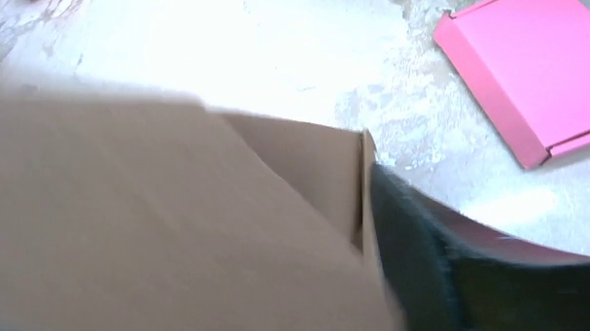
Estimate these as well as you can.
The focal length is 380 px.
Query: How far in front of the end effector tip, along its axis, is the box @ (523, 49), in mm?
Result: 131 mm
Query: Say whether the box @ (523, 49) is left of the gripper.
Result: No
